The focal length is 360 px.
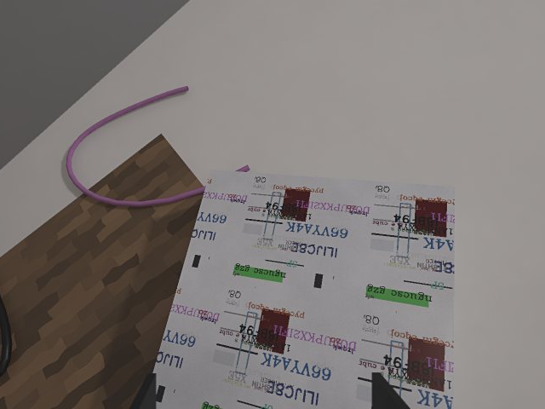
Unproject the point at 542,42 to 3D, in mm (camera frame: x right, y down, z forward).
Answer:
(203, -123, 292)

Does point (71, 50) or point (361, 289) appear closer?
point (361, 289)

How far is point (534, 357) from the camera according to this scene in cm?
21.0

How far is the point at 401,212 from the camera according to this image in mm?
219

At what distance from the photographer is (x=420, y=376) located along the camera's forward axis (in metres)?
0.184

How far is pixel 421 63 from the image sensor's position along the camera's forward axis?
306mm

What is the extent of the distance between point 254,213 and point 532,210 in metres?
0.175

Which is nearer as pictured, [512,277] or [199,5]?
[512,277]

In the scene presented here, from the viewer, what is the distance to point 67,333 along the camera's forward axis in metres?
0.265

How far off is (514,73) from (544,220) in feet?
0.385

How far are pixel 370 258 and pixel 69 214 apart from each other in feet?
0.845

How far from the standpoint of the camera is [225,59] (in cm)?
35.4

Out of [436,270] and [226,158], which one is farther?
[226,158]

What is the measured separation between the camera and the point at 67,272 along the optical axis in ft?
0.941

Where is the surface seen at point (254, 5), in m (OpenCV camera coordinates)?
(-0.020, -0.207, 0.378)

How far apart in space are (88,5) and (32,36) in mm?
99

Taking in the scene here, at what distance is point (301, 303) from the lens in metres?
0.208
